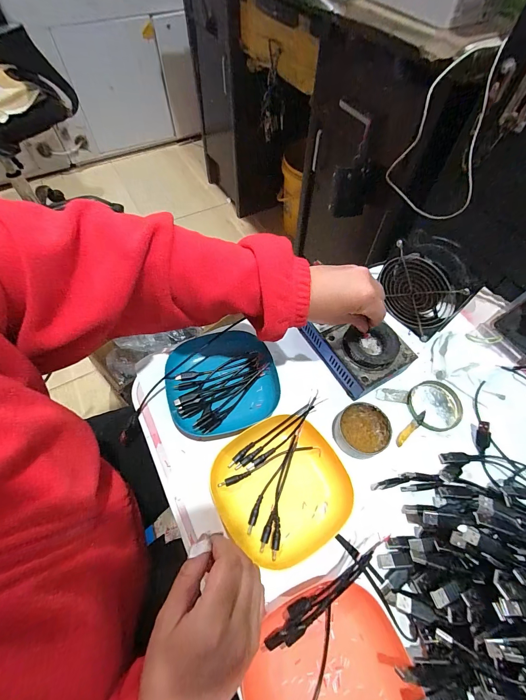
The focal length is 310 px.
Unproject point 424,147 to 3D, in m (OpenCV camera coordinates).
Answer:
(0.266, -0.335, 0.512)

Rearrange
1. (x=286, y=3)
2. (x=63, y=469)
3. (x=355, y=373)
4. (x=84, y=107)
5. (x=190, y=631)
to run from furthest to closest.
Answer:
(x=84, y=107) > (x=286, y=3) > (x=355, y=373) > (x=63, y=469) > (x=190, y=631)

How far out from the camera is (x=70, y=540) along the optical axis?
0.234m

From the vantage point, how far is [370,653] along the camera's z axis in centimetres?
28.8

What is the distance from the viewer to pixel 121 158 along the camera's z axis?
1581 mm

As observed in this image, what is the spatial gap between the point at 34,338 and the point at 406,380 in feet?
1.427

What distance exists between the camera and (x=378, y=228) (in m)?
0.699

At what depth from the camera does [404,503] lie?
357mm

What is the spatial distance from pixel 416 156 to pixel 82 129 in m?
1.581

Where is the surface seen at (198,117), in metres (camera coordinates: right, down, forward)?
(-0.322, -1.159, 1.544)

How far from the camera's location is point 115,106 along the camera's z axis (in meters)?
1.450

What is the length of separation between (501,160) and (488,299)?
20.5 cm

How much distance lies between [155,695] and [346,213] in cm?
79.9

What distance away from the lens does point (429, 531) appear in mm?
329

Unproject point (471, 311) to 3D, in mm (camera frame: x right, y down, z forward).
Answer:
(336, -61, 499)

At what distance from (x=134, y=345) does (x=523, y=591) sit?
2.689 ft

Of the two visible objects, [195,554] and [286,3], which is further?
[286,3]

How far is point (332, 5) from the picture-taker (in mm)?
498

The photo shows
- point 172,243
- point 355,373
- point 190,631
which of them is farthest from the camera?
point 355,373

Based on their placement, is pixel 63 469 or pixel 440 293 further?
pixel 440 293

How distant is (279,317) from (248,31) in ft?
3.482

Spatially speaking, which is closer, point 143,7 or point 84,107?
point 143,7

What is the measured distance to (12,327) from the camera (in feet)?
0.838
